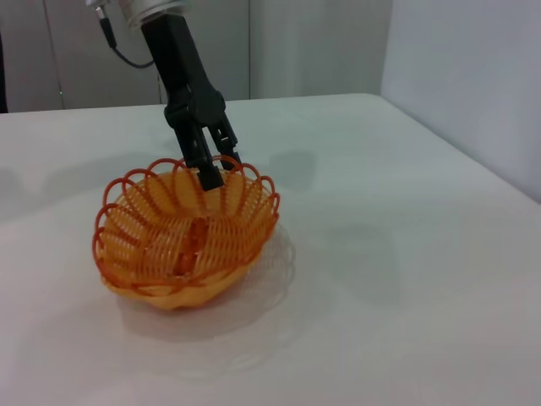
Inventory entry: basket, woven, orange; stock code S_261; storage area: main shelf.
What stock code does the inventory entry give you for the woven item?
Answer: The stock code given is S_261.
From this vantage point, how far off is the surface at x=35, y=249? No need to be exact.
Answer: 43 centimetres
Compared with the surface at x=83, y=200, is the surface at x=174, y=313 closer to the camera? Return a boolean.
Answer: true
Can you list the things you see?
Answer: I see a black robotic gripper on an arm, an orange basket, a white tabletop and pale grey panels behind it.
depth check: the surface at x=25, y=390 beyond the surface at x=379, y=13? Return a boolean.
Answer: false
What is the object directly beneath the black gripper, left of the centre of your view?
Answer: An orange woven basket
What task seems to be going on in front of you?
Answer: Gripping or moving a basket
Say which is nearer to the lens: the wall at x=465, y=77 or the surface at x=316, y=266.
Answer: the surface at x=316, y=266
